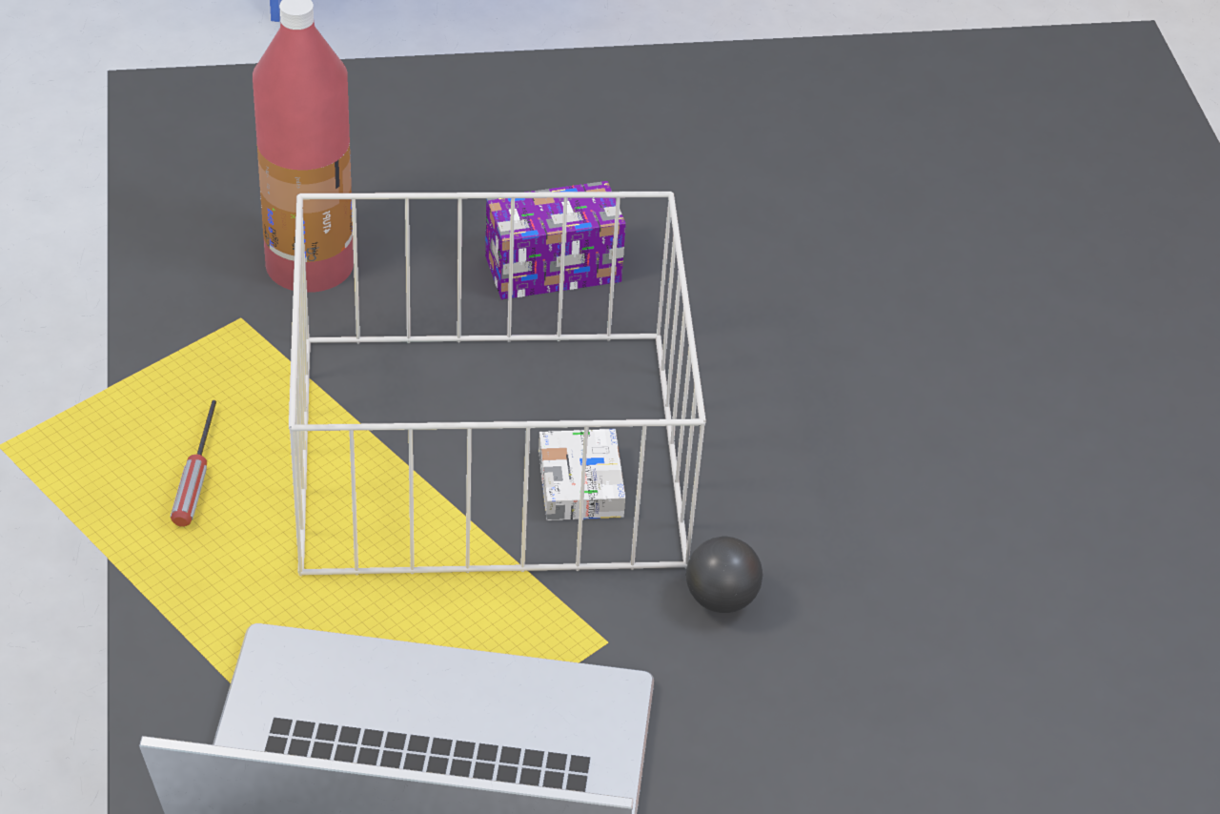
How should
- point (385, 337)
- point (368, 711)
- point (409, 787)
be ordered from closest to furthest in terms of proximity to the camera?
point (409, 787) < point (368, 711) < point (385, 337)

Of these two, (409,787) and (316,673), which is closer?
(409,787)

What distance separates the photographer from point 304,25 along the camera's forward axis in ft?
6.962

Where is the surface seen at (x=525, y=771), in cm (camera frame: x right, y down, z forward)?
(-6.8, 29.6, 189.5)

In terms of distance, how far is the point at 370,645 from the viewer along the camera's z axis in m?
1.981

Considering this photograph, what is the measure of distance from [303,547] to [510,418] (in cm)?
25.0

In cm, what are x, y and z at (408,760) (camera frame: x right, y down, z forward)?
(-16.4, 28.7, 189.7)

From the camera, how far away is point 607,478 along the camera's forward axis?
2.113 metres

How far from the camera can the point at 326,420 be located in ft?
7.166

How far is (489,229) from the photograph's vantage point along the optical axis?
7.603 ft

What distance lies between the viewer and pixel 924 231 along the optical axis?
2426 millimetres

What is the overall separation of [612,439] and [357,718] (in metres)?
0.380

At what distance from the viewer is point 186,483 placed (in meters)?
2.093

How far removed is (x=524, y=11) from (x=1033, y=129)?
4.599ft

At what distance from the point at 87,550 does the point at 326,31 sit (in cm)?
112.9

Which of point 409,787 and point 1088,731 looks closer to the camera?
point 409,787

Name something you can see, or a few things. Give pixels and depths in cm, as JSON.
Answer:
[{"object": "ball", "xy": [724, 574], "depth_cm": 199.7}, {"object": "screwdriver", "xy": [192, 480], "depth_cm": 209.4}]

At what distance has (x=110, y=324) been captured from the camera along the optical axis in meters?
2.263
